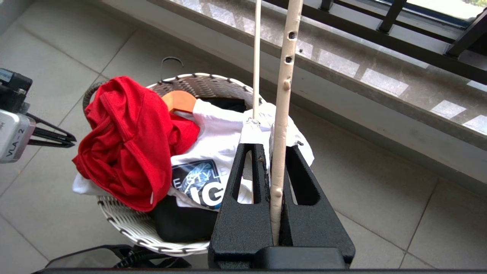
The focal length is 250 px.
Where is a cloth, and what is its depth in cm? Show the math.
Pixel: (139, 134)
Edge pixels: (103, 188), (160, 97)
Size in the image = sqrt((160 - 103)^2 + (188 - 97)^2) = 107 px
Real size: about 18.4 cm
Depth = focal length * real size / size in the image = 250 * 18.4 / 107 = 43.0 cm
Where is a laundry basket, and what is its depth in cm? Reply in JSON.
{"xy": [205, 85], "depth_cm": 52.9}
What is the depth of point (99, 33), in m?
1.04
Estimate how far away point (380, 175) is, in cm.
71.5
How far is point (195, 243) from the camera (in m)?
0.43
